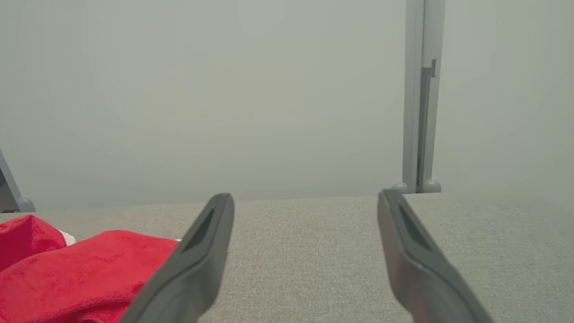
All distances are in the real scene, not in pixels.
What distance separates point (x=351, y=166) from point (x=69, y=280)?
About 22.3 inches.
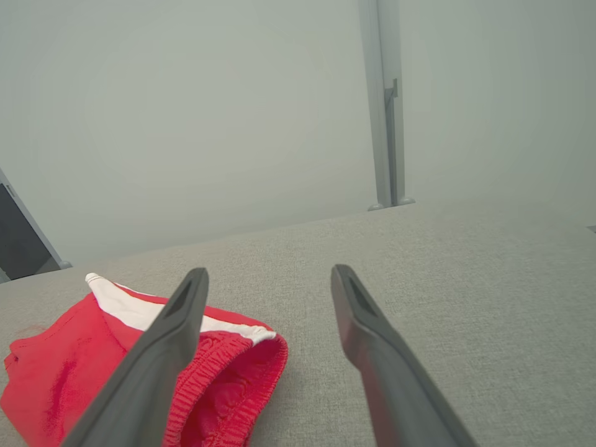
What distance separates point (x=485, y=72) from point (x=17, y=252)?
About 62.6 inches.
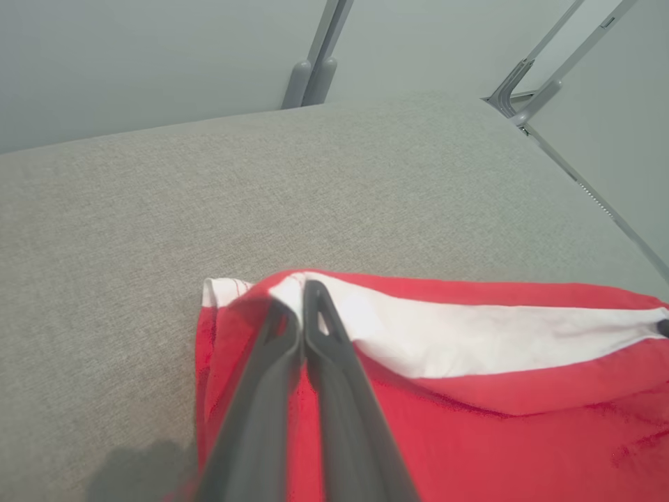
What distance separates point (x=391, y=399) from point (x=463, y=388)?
About 1.7 inches.
